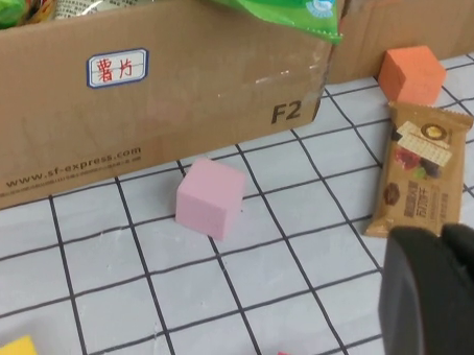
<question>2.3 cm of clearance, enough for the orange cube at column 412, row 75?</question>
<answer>no</answer>
